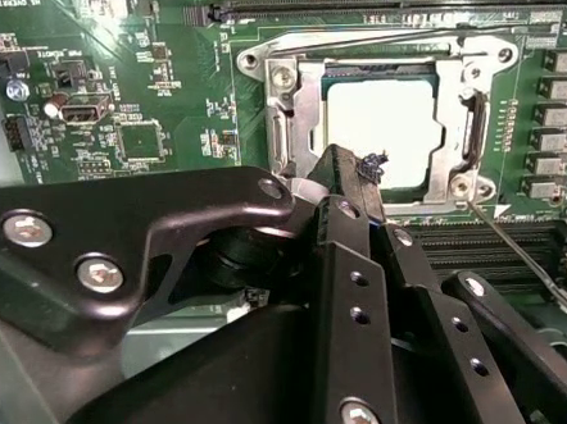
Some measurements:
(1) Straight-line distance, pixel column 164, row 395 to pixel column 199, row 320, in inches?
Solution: I get 6.9 inches.
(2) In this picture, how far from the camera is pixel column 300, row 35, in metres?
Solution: 0.180 metres or so.
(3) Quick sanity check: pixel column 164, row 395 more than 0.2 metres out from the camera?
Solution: nope
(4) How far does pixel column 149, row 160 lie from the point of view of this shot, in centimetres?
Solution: About 20.7 centimetres.
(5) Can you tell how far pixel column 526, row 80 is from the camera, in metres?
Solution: It's roughly 0.187 metres from the lens.
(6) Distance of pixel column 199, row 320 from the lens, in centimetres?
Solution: Roughly 23.8 centimetres from the viewpoint.
